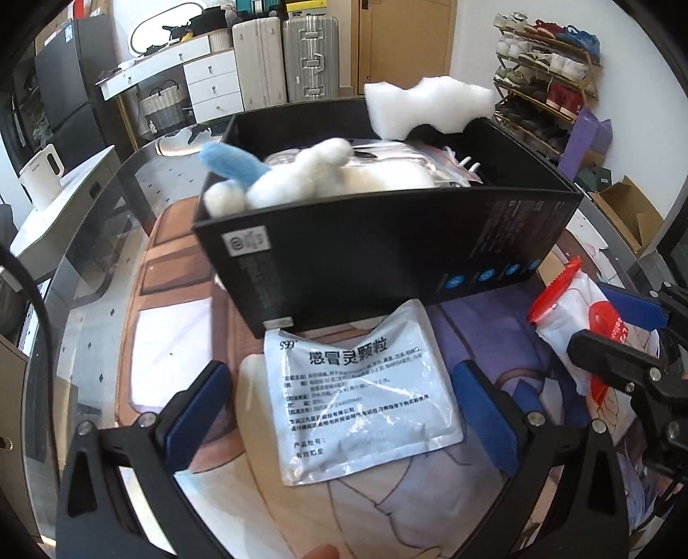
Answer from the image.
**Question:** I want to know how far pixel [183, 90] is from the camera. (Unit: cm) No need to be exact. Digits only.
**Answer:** 116

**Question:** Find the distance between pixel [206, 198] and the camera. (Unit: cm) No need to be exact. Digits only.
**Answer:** 7

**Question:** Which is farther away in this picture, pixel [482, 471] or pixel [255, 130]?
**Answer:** pixel [255, 130]

